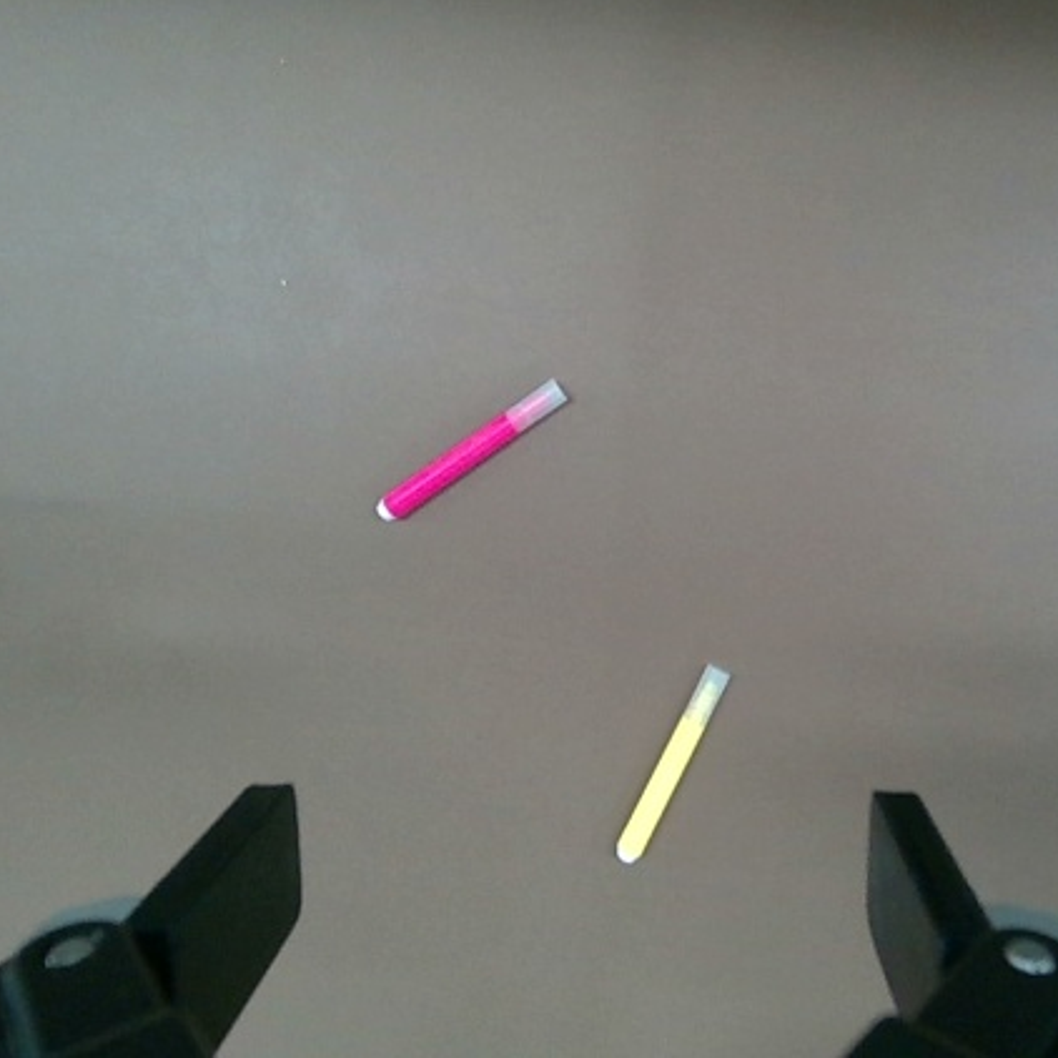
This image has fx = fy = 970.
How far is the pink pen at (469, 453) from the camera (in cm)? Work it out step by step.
Actual span ~ 13.6 cm
Edges: (379, 516), (563, 389)
Apparent span = sqrt((563 - 379)**2 + (516 - 389)**2) = 224 px
Distance = focal length * actual span / apparent span = 970 * 13.6 / 224 = 58.9 cm
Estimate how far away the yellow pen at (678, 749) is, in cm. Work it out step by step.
Actual span ~ 13.3 cm
Edges: (624, 860), (719, 669)
Apparent span = sqrt((719 - 624)**2 + (860 - 669)**2) = 213 px
Distance = focal length * actual span / apparent span = 970 * 13.3 / 213 = 60.6 cm
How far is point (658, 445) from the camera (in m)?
0.593
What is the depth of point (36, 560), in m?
0.599
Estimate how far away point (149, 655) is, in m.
0.601
